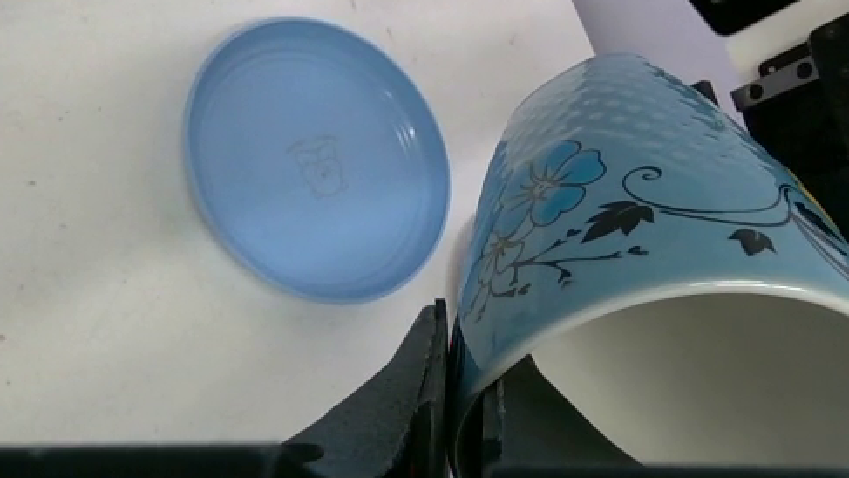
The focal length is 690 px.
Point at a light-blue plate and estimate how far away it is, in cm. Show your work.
Location: (314, 143)
Endpoints: (190, 96), (444, 224)
Size in the image = sqrt((444 - 190)**2 + (224 - 96)**2) = 284 px
Actual size ~ 19.6 cm
Depth = focal length * actual size / size in the image = 690 * 19.6 / 284 = 47.6 cm
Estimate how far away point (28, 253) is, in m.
0.35
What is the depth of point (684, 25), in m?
0.73
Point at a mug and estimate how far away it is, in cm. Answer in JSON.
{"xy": [673, 281], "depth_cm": 9.7}
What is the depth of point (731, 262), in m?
0.10
